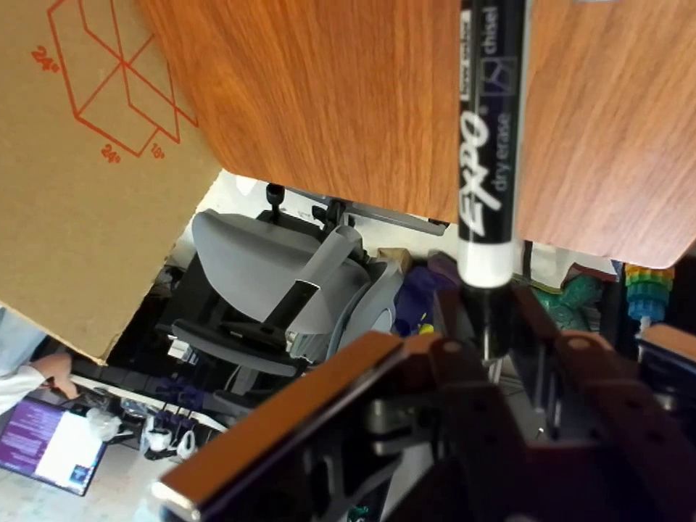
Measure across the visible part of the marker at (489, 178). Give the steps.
Physical size: about 1.5 cm
Opposite edges: (459, 178), (515, 179)
Size in the image = sqrt((515 - 459)^2 + (179 - 178)^2) = 56 px
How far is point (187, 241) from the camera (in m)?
2.792
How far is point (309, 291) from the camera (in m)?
1.152
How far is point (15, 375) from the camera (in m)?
2.188
